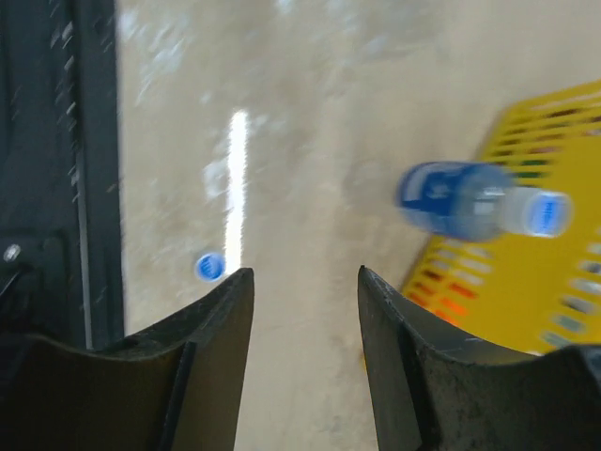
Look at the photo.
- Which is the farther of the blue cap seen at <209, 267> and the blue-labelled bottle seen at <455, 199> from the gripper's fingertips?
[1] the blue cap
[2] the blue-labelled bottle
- [1] the blue cap
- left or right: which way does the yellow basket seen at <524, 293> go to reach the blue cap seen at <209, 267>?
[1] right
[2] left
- [2] left
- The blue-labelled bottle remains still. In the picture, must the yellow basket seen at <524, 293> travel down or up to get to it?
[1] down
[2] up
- [2] up
